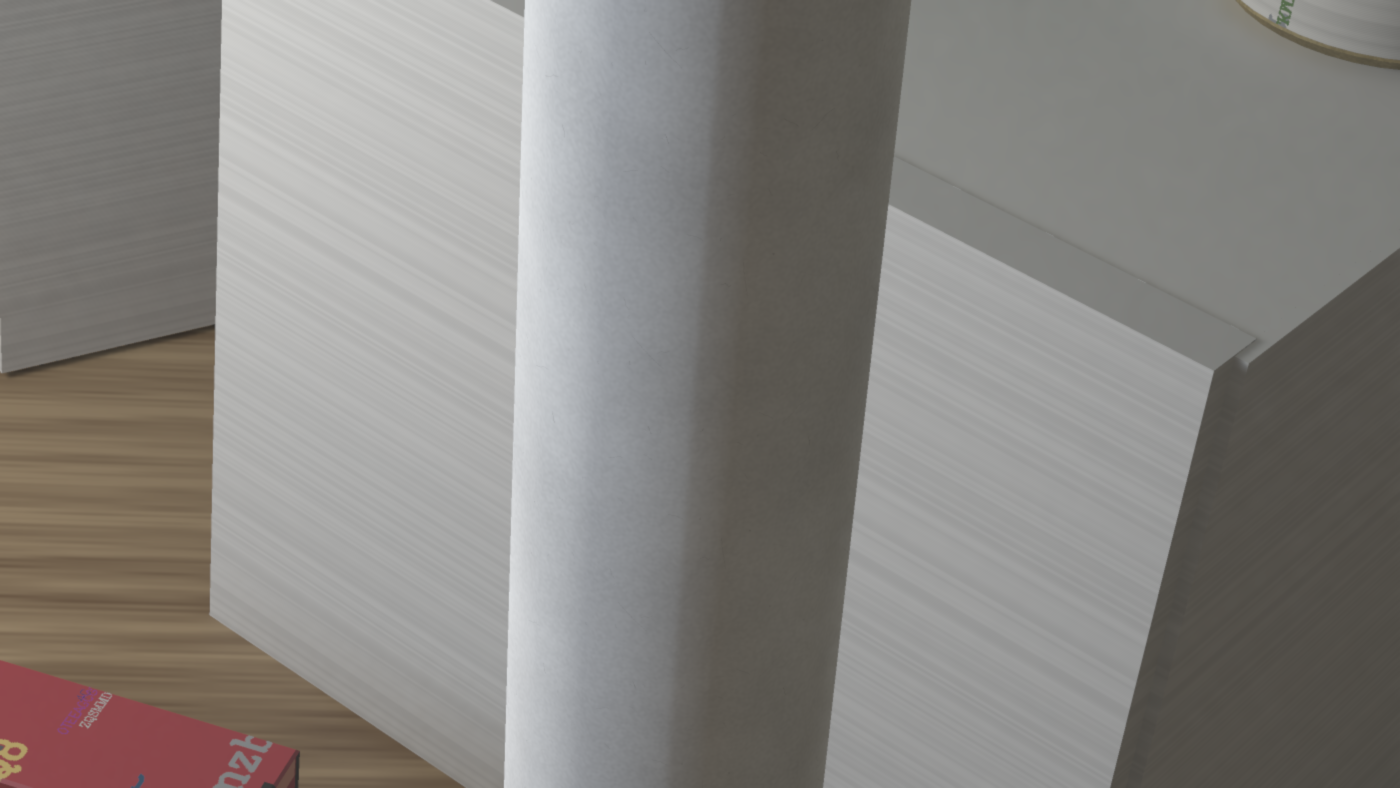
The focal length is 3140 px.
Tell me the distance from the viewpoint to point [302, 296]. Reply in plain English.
I'd estimate 0.859m.
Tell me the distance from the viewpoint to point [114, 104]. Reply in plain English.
I'd estimate 0.999m.
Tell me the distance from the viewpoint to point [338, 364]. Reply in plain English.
I'd estimate 0.862m.
